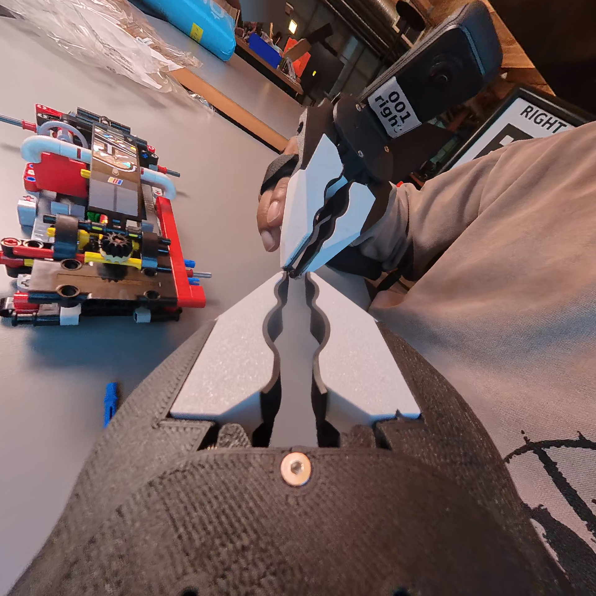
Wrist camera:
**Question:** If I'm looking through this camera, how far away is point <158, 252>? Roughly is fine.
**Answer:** 0.15 m

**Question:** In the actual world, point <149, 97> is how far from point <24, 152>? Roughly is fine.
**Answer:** 0.39 m

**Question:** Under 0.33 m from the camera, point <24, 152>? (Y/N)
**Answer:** Y

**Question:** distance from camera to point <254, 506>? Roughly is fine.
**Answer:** 0.05 m

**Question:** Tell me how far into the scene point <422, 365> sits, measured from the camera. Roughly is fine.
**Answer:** 0.08 m

